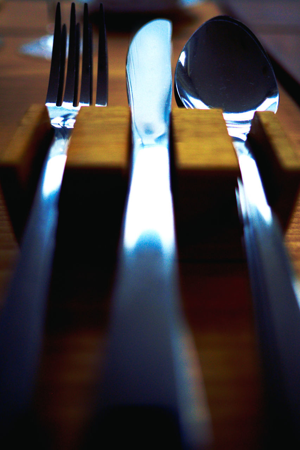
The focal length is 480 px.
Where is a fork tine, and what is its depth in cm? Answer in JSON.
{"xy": [102, 63], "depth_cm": 20.9}
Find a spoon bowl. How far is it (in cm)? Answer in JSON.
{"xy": [226, 74], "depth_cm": 20.5}
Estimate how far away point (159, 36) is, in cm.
20.4
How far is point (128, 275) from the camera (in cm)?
11.6
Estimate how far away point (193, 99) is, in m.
0.201
